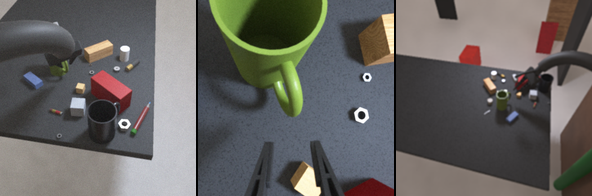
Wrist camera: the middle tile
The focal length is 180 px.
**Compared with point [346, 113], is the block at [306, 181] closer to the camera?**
yes

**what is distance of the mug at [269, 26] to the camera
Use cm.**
approx. 19.3 centimetres

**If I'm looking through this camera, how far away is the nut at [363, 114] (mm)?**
approx. 224 millimetres

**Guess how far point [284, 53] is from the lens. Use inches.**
approx. 4.0 inches

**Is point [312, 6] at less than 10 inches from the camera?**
yes

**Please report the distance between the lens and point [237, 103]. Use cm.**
approx. 20.1 centimetres

